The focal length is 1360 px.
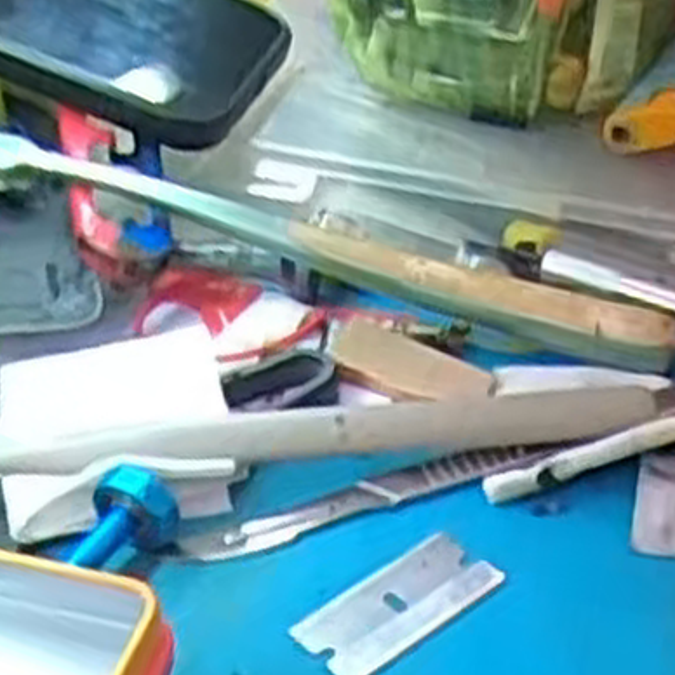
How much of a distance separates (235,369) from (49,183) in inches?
2.57

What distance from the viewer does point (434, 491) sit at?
0.28 metres

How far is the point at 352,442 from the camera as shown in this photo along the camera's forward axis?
0.28 m

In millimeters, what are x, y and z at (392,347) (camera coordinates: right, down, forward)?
(13, 2, 318)

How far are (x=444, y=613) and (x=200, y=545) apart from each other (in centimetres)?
5.4

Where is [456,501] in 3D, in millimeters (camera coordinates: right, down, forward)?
(25, 34, 281)

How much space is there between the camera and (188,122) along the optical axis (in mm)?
342

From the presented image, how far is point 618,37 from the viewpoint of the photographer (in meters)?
0.34

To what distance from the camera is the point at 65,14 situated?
36.3 cm

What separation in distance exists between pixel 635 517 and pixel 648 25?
0.467ft

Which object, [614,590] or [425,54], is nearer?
[614,590]

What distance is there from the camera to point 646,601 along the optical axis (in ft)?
0.84

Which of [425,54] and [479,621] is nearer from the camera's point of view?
[479,621]

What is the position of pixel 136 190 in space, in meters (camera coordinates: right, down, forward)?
(-0.046, -0.034, 0.324)

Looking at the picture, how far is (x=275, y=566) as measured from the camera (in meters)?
0.27

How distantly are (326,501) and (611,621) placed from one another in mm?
66

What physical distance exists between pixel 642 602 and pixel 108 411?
117mm

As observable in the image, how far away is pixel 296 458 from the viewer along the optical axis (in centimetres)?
28.5

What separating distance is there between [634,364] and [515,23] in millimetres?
94

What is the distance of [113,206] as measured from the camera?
0.33 m

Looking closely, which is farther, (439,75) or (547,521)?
(439,75)
